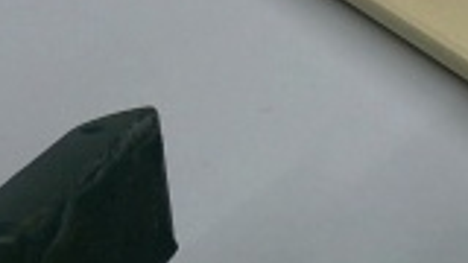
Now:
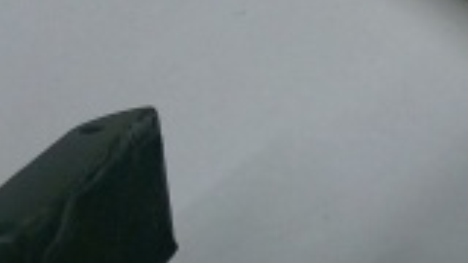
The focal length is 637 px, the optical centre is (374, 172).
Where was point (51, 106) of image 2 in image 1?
hidden
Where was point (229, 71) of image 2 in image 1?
[256, 167]
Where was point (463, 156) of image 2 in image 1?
out of view
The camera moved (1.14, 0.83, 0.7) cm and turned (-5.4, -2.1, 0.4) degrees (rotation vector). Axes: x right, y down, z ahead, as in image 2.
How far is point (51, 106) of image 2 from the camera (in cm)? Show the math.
In image 1: hidden, so can't triangulate
Depth ≈ 16.1 cm
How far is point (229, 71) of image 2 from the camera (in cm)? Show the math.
In image 1: (256, 167)
Lens distortion: small
With the camera's turn undone = (256, 167) rotated by (5.4, 2.1, -0.4) degrees = (279, 108)
Shift in x = 279 − 229 = 50 px
Pixels from centre = 279 − 374 = -95 px
Depth = (focal length × move right − pixels from centre × move ahead) / shift = (637 × 1.14 − (-95) × 0.7) / 50 = (726.18 − (-66.5)) / 50 = 792.68 / 50 = 15.9 cm
